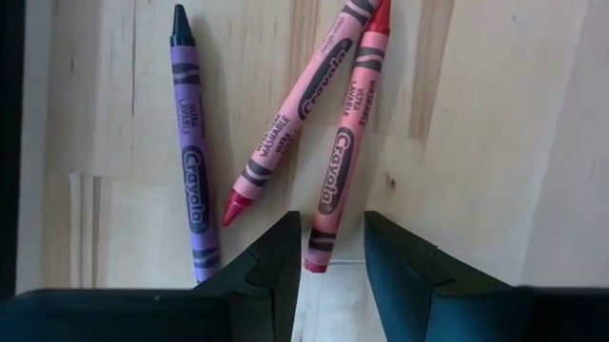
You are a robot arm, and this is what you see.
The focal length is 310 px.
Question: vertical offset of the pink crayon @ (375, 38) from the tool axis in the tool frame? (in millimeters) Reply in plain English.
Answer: I'd say 62 mm up.

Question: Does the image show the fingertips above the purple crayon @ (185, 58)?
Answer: No.

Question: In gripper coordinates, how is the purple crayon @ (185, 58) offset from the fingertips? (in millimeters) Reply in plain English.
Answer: I'd say 48 mm left, 56 mm up and 5 mm forward.

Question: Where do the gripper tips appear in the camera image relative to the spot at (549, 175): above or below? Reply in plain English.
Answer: In the camera image, the gripper tips are below the spot at (549, 175).

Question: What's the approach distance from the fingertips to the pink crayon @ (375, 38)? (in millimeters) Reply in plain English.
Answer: 6 mm along the approach axis.

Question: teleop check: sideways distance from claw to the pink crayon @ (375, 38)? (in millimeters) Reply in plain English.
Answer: Estimate: 11 mm right.

